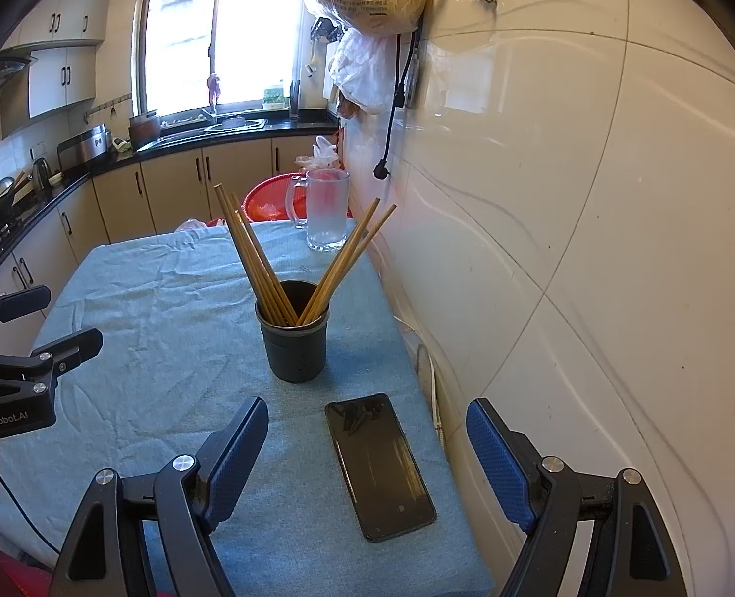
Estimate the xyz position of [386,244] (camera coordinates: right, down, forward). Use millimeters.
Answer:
(53, -151, 841)

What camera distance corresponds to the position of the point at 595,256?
228 millimetres

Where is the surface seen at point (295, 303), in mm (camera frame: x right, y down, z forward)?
(-87, 6, 364)

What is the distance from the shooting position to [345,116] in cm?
100.7

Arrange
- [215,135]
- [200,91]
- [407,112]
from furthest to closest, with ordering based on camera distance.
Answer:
[200,91], [215,135], [407,112]

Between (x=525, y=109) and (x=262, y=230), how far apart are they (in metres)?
0.560

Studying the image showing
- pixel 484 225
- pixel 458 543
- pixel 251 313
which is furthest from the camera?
pixel 251 313

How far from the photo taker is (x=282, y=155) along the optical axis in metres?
1.395

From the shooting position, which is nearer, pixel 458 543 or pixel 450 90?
pixel 458 543

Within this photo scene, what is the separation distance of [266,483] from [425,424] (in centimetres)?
19.5

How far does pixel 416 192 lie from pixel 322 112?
1539 mm

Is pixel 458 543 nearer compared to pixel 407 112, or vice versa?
pixel 458 543

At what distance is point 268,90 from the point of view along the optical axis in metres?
1.576

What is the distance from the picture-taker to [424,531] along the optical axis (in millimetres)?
235

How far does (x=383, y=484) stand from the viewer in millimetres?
267

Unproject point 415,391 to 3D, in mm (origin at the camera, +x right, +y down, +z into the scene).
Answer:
(61, 118, 369)

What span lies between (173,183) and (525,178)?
1640 mm

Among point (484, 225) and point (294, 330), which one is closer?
point (294, 330)

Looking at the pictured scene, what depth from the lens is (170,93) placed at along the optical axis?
4.581 feet

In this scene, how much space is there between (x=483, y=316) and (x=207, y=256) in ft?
1.710

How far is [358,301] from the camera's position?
49.0 cm

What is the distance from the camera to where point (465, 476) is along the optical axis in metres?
0.479
